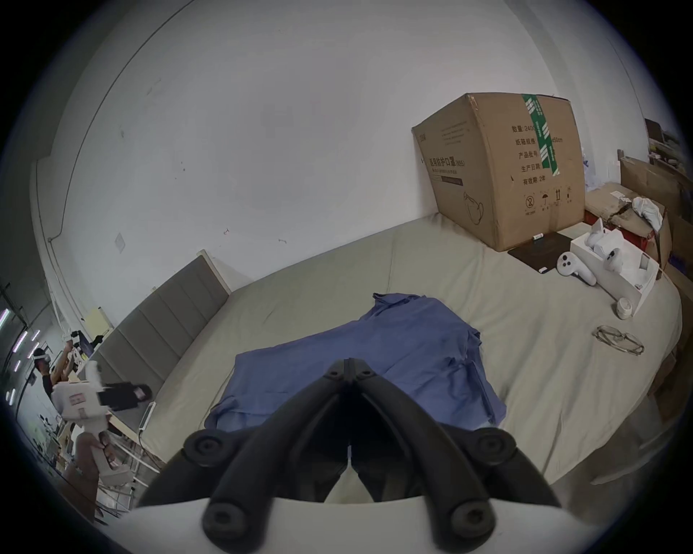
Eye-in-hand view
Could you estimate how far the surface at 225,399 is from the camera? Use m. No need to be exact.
0.46 m.
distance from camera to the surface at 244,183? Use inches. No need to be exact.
40 in.
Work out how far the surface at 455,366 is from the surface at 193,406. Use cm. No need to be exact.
76 cm.
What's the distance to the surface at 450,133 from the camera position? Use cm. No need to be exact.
54 cm.
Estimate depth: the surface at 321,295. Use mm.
756 mm.
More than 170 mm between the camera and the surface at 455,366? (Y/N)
Y.
